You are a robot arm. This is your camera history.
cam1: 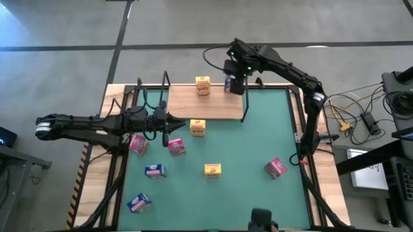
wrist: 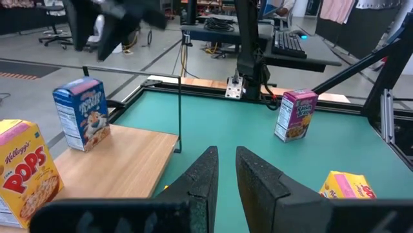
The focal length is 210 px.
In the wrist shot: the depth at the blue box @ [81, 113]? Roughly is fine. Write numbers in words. Thirty-six centimetres
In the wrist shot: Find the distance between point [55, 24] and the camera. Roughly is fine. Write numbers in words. Four hundred fifty-four centimetres
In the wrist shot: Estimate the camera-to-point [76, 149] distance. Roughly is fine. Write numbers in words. Forty centimetres
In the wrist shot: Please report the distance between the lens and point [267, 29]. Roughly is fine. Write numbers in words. One hundred thirteen centimetres
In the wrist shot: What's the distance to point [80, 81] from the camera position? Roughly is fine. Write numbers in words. Thirty-seven centimetres
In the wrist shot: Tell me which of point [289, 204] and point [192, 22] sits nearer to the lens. Point [289, 204]
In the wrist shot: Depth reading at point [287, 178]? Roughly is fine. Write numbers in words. Seven centimetres
